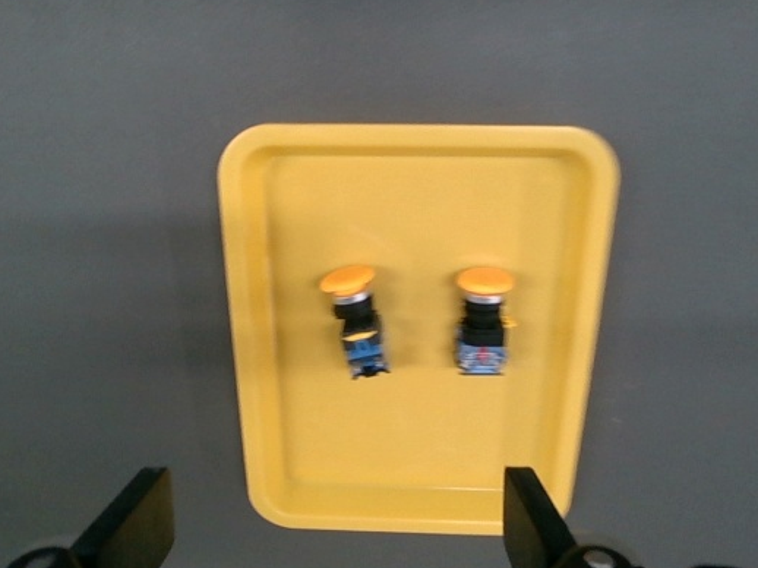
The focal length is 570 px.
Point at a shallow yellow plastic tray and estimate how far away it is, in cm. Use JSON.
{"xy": [271, 359], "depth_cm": 45.6}
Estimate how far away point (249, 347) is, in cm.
43.2
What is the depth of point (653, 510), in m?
0.49
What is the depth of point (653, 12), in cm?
36.4
